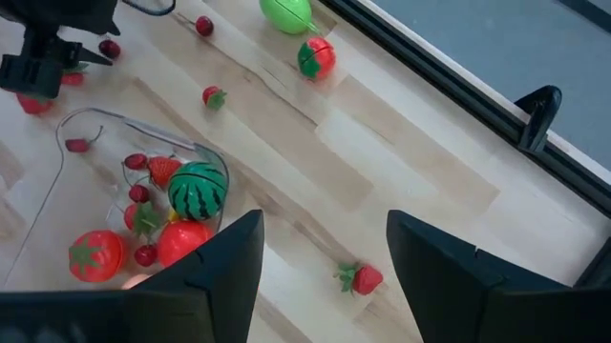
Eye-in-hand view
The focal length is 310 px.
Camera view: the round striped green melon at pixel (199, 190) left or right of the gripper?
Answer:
Left
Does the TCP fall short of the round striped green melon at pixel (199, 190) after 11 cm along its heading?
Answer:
Yes
